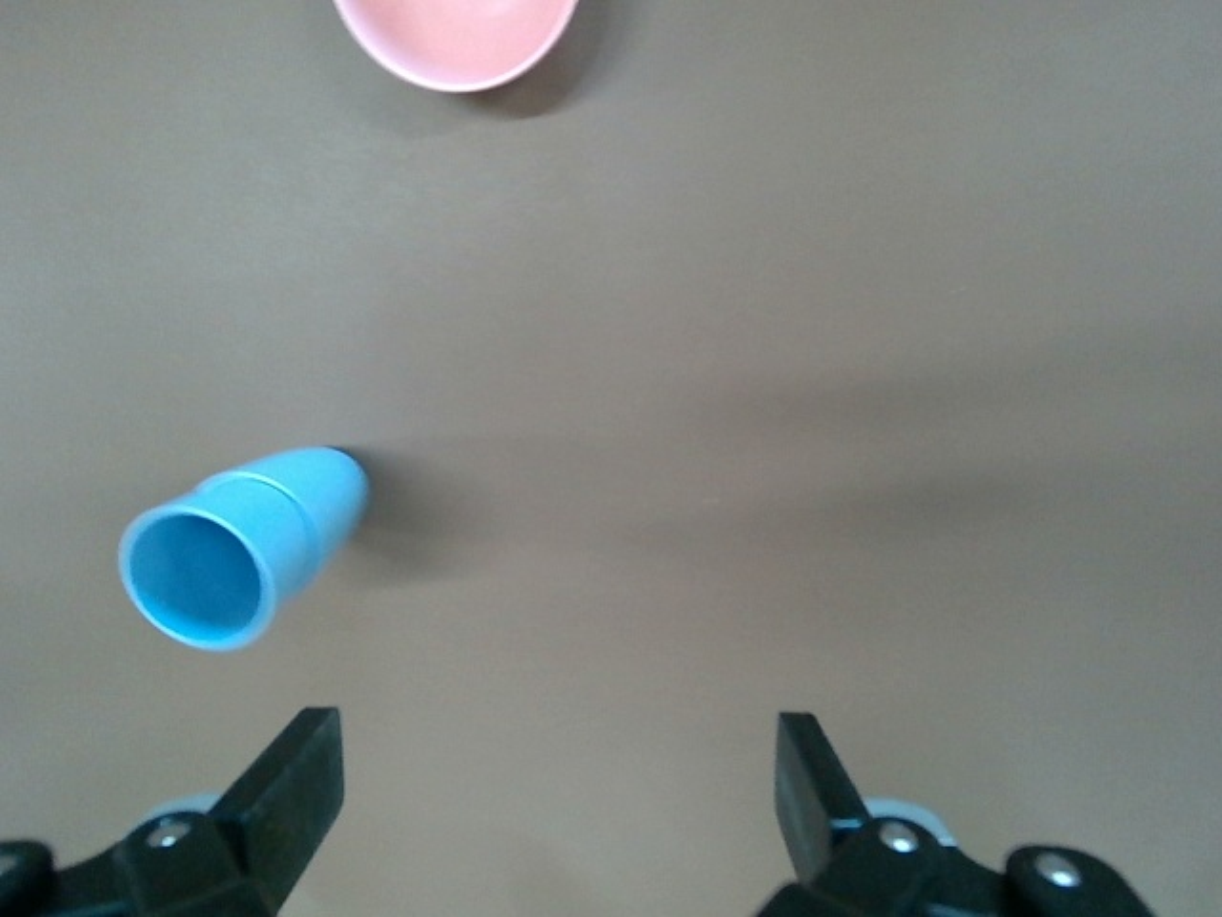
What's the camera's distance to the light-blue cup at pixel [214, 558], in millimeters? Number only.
418
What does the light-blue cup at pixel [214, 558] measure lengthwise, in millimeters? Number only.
154
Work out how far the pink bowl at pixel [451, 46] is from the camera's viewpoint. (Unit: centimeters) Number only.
41.6
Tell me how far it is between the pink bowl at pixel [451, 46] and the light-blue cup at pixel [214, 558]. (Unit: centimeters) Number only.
32.1
